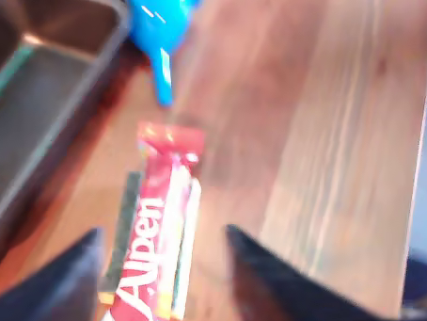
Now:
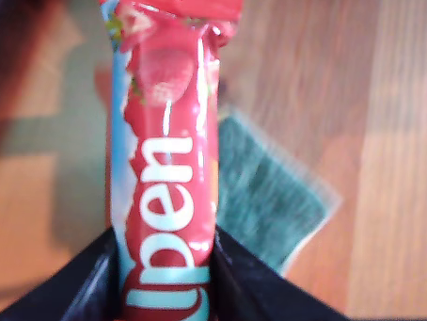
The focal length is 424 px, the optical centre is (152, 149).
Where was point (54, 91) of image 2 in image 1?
[108, 150]
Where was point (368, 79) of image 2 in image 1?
[280, 152]
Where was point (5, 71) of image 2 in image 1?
[86, 139]
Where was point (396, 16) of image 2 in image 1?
[302, 120]
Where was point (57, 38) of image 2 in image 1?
[114, 124]
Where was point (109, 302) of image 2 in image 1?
on the gripper
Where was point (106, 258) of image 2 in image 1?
on the gripper
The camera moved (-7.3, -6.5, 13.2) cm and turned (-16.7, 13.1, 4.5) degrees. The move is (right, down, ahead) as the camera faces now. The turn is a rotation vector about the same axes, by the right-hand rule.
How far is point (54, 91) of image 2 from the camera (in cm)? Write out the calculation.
Same point in image 1: (108, 150)
Lens distortion: small
Without the rotation = (108, 150) rotated by (16.7, -13.1, -4.5) degrees = (-4, 27)
Shift in y = 27 - 91 = -64 px
Pixels from centre = 27 - 149 = -122 px
Depth = (focal length * move down - pixels from centre * move ahead) / shift = (424 * (-6.5) - (-122) * 13.2) / (-64) = (-2756 - (-1610.4)) / (-64) = -1145.6 / (-64) = 17.9 cm
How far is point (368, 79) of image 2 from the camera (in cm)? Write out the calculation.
Same point in image 1: (280, 152)
Lens distortion: small
Without the rotation = (280, 152) rotated by (16.7, -13.1, -4.5) degrees = (177, 21)
Shift in x = 177 - 368 = -191 px
Pixels from centre = 177 - 152 = 25 px
Depth = (focal length * move right - pixels from centre * move ahead) / shift = (424 * (-7.3) - 25 * 13.2) / (-191) = (-3095.2 - 330) / (-191) = -3425.2 / (-191) = 17.9 cm
